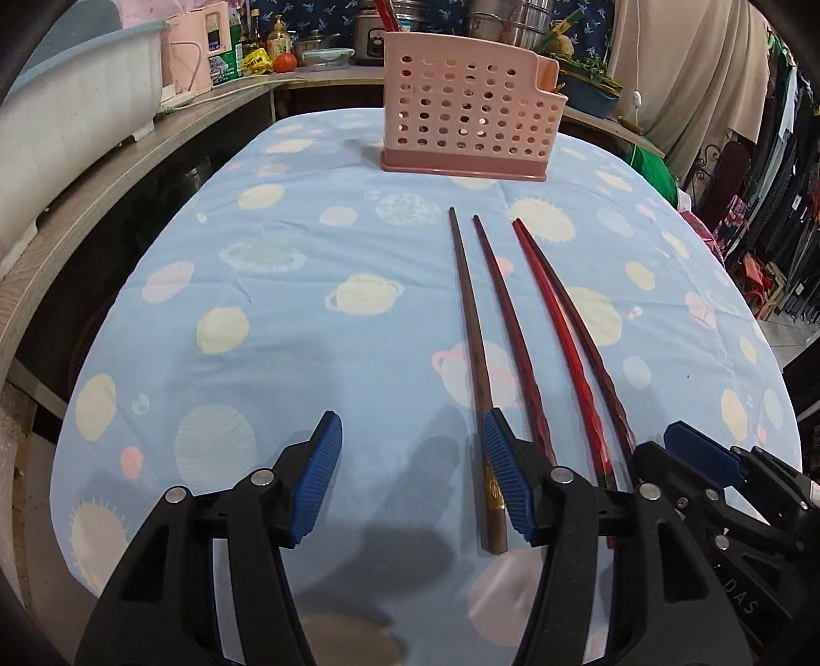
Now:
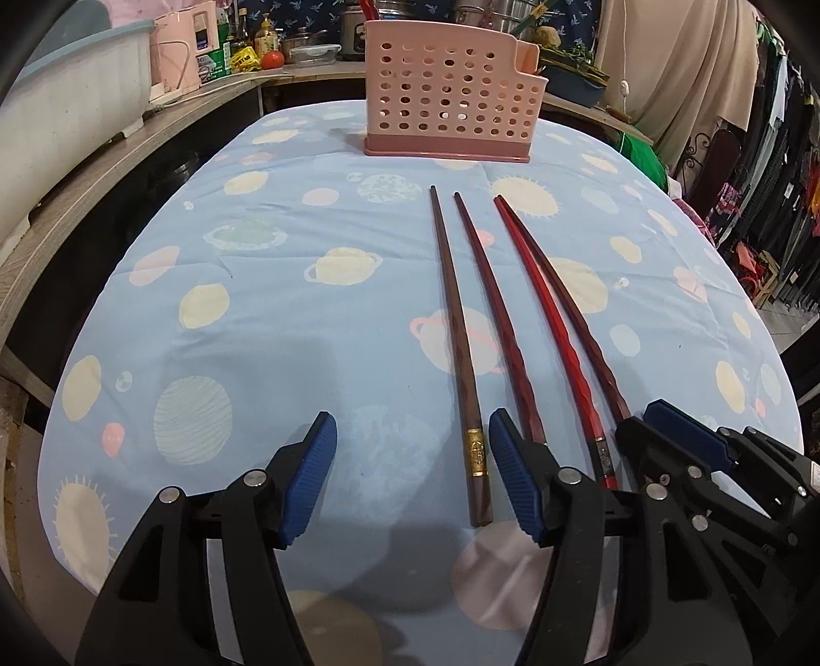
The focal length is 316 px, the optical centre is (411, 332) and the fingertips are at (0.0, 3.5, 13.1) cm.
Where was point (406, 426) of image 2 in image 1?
[430, 463]
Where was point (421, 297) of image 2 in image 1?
[442, 329]
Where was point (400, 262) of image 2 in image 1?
[420, 291]
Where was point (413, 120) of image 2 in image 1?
[432, 136]
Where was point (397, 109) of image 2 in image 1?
[416, 124]
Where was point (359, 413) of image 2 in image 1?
[383, 448]
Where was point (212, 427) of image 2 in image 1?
[236, 457]
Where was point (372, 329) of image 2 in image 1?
[395, 362]
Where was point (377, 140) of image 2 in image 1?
[395, 155]
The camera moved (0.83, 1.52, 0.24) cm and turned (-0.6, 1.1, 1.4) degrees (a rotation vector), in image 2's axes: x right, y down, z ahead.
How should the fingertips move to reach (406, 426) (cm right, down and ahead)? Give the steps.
In image 1: (430, 463)
Lens distortion: too large to triangulate
Depth ≈ 12.6 cm
Right of the camera ≈ -0.2 cm
Down from the camera ≈ 3.9 cm
Offset = (right, down, depth) − fingertips = (-0.2, 3.9, 12.6) − (0.0, 3.5, 13.1) = (-0.2, 0.4, -0.5) cm
Is that point where the fingertips would close? yes
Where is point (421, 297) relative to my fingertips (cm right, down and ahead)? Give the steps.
In image 1: (442, 329)
Lens distortion: small
Corrected for the turn = (442, 329) rotated by (0.6, -1.1, -1.4) degrees = (436, 325)
Disparity in y = 325 − 297 = 28 px
Pixels from centre = 325 − 332 = -7 px
Depth = (focal length × move down − pixels from centre × move ahead) / disparity = (316 × 1.52 − (-7) × 0.24) / 28 = (480.32 − (-1.68)) / 28 = 482 / 28 = 17.2 cm
Right of the camera = (x − centre x) × depth / focal length = (421 − 411) × 17.2 / 316 = 0.5 cm
Down from the camera = (y − centre y) × depth / focal length = (297 − 332) × 17.2 / 316 = -1.9 cm
Offset = (right, down, depth) − fingertips = (0.5, -1.9, 17.2) − (0.0, 3.5, 13.1) = (0.5, -5.4, 4.1) cm
Is that point where the fingertips would close? no
